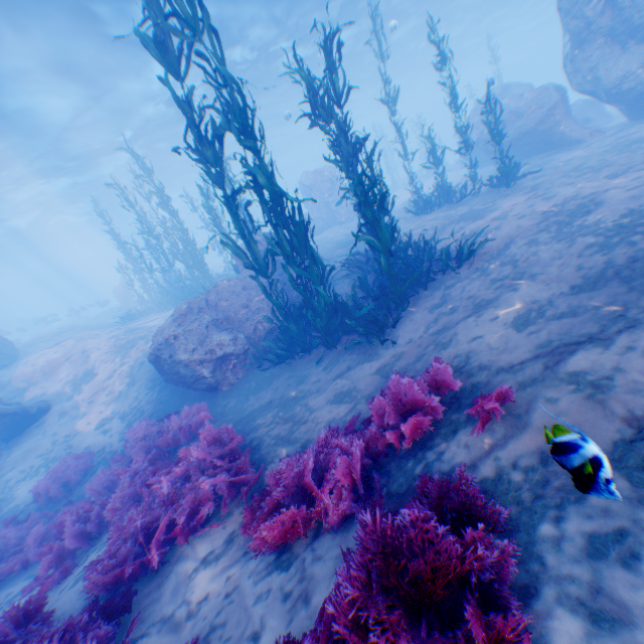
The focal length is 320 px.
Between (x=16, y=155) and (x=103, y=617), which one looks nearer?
(x=103, y=617)

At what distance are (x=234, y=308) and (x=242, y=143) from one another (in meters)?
5.28

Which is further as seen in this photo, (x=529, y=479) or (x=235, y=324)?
(x=235, y=324)

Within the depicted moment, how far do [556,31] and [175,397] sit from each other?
82.9 m

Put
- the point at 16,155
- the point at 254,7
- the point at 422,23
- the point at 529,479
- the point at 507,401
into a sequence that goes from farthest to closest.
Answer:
1. the point at 422,23
2. the point at 16,155
3. the point at 254,7
4. the point at 507,401
5. the point at 529,479

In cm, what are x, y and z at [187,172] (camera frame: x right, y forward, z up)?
(-1789, 4288, 1990)

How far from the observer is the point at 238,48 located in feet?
68.0

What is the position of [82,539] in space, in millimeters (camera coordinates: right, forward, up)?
(-4056, 5441, -3681)

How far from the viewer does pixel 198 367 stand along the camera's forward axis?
877cm

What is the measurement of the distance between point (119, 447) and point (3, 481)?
12.7ft

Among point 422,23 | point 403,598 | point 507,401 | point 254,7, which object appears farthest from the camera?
point 422,23

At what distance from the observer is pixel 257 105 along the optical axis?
30875 millimetres

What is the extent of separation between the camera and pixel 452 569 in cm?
173

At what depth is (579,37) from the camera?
1166 centimetres

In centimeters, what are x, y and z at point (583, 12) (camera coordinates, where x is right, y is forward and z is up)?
(905, 1116, 1072)

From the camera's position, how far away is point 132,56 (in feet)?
56.7

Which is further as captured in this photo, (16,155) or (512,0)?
(512,0)

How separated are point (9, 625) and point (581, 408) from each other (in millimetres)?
5673

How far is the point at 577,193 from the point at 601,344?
5.55 m

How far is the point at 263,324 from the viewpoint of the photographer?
9.66m

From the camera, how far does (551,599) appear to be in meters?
1.67

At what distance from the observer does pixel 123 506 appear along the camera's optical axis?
533 cm

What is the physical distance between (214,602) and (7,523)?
8.33 m
